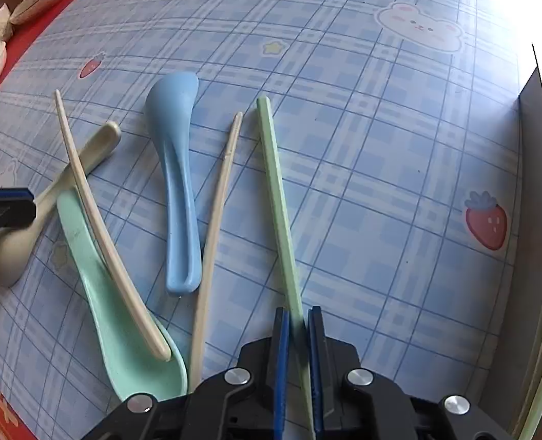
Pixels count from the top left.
<question>How far does the camera sit from pixel [73, 119]?</question>
<answer>20.8 cm</answer>
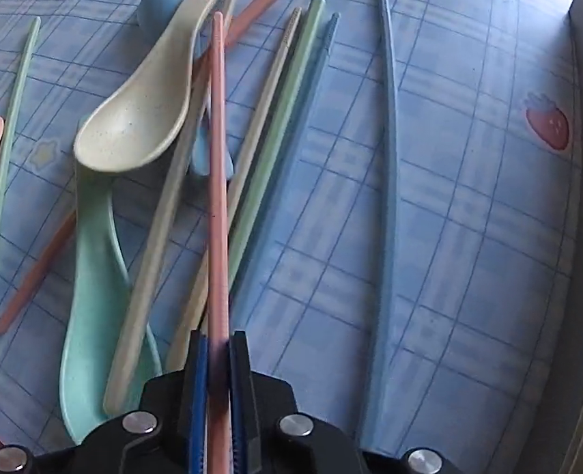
<question>How far does the camera sit from pixel [114, 160]?</question>
<answer>13.2 cm</answer>
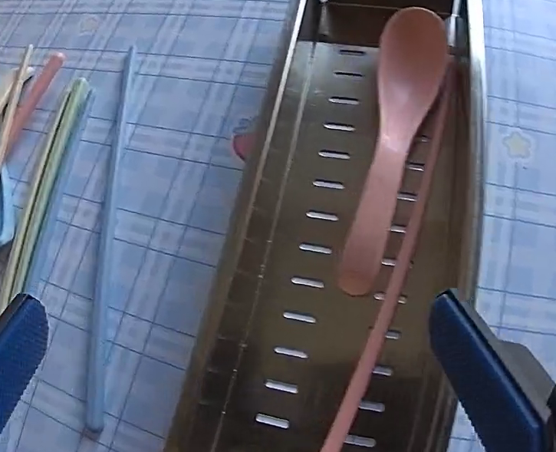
<question>How far does the camera sit from the metal tray @ [472, 141]?</question>
<answer>17.9 cm</answer>
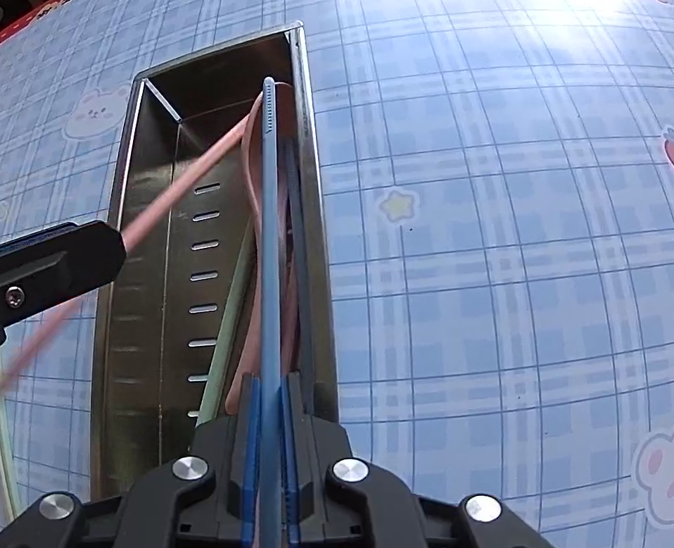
<question>How far does the camera sit from pixel [91, 280]?</question>
<answer>10.9 cm</answer>
